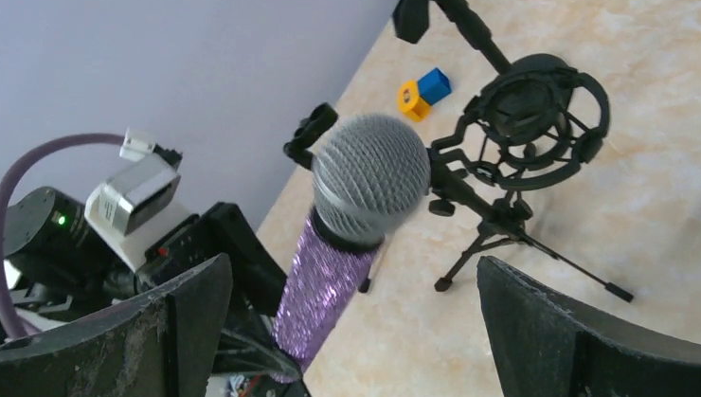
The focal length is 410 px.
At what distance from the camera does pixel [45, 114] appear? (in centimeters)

Approx. 68.5 centimeters.

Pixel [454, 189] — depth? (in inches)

Approx. 13.1 inches.

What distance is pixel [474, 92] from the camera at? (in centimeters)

Approx. 57.6 centimeters.

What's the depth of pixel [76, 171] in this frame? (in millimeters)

Approx. 731 millimeters.

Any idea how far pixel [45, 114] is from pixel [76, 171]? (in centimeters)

Approx. 10.2 centimeters.

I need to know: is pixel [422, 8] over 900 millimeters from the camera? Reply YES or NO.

NO.

